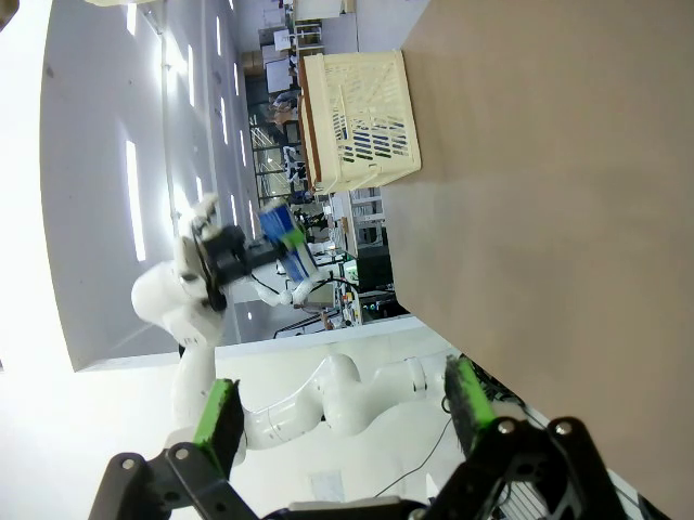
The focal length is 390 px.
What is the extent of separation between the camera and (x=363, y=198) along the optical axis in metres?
3.612

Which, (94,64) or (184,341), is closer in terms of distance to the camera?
(184,341)

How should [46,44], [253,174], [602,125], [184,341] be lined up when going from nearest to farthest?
[602,125] → [184,341] → [46,44] → [253,174]

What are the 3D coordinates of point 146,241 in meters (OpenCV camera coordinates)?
(-1.808, -0.231, 3.187)

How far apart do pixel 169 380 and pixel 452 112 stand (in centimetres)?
188.7

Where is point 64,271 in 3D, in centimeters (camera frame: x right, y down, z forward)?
(-169.5, 2.9, 189.7)

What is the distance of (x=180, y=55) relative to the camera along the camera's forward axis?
4.272 meters

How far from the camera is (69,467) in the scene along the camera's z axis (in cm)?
189.9

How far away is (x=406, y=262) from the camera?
0.965 metres

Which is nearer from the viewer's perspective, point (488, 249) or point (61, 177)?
point (488, 249)

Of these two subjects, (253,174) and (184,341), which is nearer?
(184,341)

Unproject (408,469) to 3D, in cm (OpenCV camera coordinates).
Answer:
(33.4, 110.8, 190.1)

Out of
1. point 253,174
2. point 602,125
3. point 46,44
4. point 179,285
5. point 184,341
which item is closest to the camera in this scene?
point 602,125

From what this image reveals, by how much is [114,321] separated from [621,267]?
290.7cm

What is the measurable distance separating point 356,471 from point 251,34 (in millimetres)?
6437

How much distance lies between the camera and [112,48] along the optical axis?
8.138 feet

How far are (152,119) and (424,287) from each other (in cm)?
374.7

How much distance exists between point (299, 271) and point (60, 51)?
255.2cm

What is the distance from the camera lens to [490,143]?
0.453 meters

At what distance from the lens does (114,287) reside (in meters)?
2.503

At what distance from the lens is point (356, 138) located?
2.296ft

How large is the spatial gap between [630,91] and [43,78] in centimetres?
266.3

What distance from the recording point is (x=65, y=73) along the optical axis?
1.850 m
